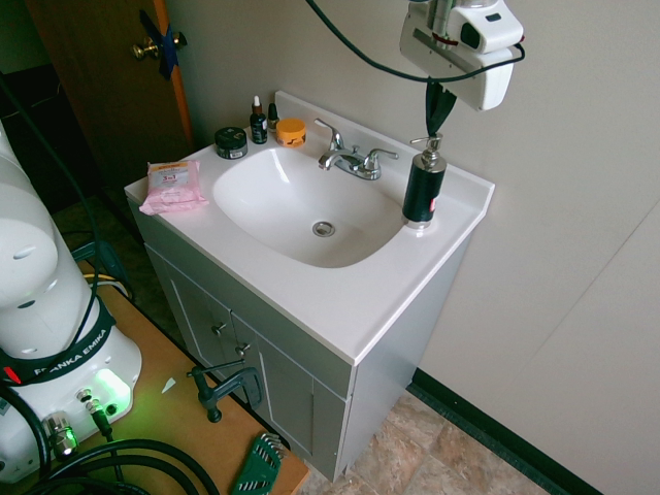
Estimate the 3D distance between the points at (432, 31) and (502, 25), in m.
0.111
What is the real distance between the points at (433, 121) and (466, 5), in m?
0.185
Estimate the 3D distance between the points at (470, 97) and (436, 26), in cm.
10.2
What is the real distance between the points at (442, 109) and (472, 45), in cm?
13.4
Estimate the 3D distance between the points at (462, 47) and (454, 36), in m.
0.018
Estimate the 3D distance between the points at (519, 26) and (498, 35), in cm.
3.7
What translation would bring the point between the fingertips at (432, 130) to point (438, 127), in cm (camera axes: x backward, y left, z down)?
1.4, -0.7, -0.1
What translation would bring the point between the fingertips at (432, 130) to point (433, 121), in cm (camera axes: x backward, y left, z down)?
2.9, 0.6, -0.7
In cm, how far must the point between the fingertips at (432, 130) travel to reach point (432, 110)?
4.2
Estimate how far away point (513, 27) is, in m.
0.488
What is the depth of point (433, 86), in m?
0.620
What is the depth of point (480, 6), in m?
0.489
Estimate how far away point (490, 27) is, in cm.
48.2
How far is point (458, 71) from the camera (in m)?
0.555
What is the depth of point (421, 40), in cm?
59.7
